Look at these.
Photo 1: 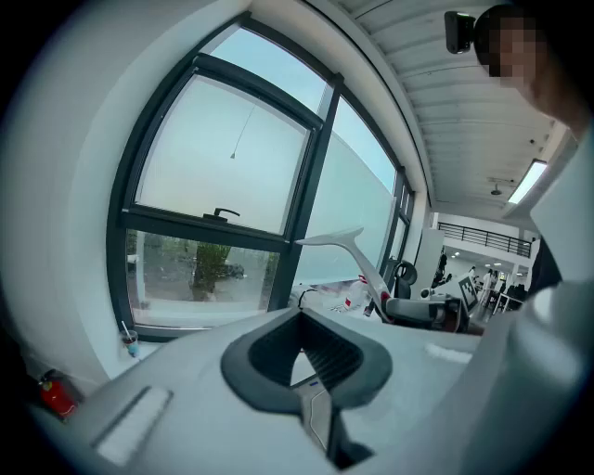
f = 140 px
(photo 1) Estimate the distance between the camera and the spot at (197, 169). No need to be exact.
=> about 21 inches
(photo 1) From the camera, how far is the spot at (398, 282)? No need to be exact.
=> about 38 inches
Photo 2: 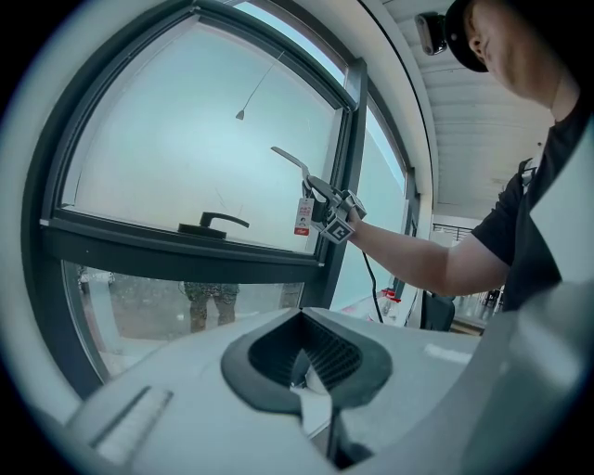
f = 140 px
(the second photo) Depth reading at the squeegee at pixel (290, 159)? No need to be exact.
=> about 17 inches
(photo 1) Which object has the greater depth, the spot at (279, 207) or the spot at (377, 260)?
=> the spot at (377, 260)
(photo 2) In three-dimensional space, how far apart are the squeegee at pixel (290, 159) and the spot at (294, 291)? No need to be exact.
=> about 21 inches
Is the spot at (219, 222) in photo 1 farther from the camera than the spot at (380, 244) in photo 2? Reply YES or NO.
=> YES
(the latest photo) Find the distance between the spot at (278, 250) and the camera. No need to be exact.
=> about 17 inches
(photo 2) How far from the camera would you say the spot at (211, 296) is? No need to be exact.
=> about 15 inches
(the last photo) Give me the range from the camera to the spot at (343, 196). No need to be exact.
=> about 14 inches
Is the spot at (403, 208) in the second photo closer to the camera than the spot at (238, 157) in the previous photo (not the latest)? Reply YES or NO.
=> NO
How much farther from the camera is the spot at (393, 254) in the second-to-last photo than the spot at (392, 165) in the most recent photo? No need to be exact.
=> 41 inches
